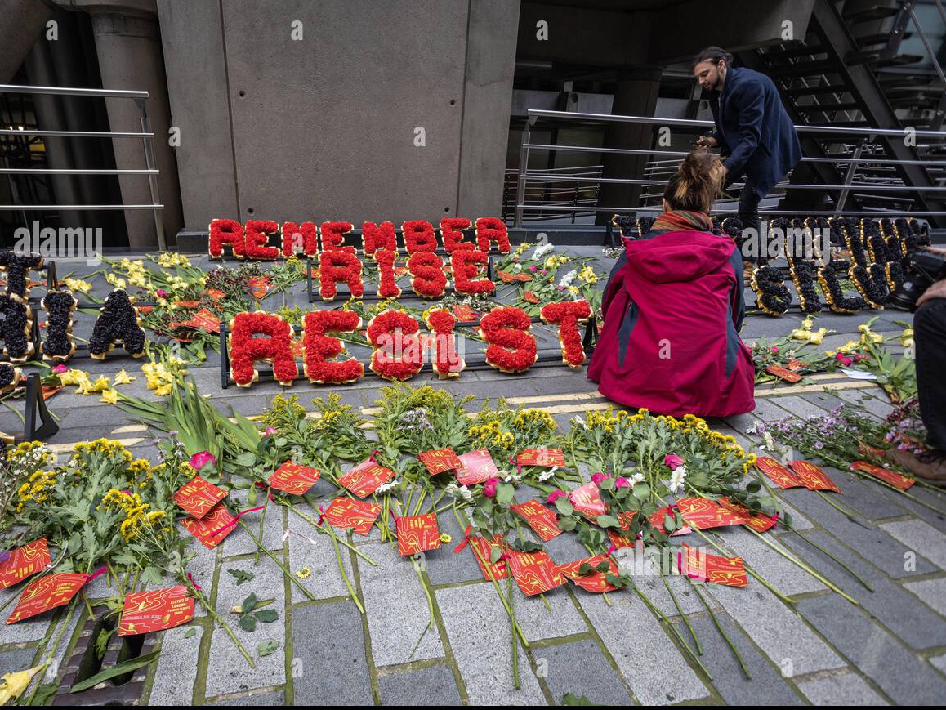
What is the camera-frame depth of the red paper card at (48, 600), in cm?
211.1
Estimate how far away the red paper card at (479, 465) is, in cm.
287.3
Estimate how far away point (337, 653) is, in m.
1.952
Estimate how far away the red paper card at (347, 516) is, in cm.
263.5
